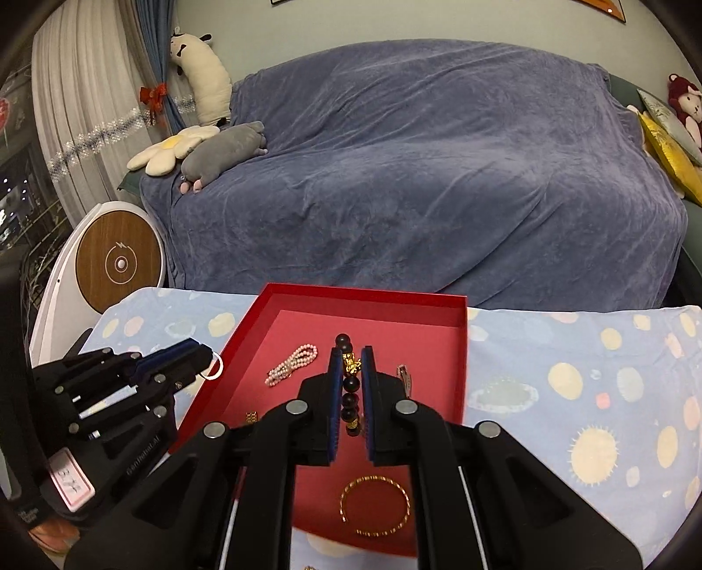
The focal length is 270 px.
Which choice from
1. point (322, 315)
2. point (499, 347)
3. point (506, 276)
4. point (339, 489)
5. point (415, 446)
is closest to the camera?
point (415, 446)

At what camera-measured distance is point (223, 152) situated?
0.97 metres

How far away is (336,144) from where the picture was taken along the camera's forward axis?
0.98m

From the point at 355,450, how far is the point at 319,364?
0.11 metres

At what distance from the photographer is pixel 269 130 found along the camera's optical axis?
1.18m

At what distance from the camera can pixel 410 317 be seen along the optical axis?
0.30 m

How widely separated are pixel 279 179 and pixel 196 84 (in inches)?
50.59

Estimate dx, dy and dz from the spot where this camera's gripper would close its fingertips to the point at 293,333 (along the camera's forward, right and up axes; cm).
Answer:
(19.9, -7.3, -2.4)

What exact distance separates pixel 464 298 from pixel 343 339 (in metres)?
0.17

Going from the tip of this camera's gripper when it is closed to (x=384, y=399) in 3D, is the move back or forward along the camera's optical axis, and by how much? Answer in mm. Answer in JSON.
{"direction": "back", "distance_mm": 48}

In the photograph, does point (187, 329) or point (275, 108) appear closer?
point (187, 329)

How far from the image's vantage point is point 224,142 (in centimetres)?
96.7

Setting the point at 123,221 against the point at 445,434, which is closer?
the point at 445,434

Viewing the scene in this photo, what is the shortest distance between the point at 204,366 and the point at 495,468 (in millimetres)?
171

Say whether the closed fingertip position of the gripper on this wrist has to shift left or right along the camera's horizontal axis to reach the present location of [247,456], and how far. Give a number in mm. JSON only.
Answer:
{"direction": "left", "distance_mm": 30}

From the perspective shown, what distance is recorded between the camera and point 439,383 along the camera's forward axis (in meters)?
0.24

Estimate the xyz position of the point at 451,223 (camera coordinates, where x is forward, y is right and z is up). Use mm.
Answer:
(666, 264, 161)

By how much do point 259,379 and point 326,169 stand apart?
70.5 centimetres

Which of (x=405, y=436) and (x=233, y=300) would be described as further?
(x=233, y=300)

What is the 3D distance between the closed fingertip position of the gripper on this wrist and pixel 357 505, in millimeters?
152

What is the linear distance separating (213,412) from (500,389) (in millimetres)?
297

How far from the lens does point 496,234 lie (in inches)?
24.98

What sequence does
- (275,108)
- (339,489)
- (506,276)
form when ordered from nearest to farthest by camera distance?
1. (339,489)
2. (506,276)
3. (275,108)

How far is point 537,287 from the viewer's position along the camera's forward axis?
64.4 cm

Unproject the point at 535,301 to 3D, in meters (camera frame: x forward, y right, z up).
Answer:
(0.658, 0.539, -0.050)

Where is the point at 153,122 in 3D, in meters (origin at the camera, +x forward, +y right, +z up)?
(1.089, -1.209, 0.987)

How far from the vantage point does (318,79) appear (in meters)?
1.03
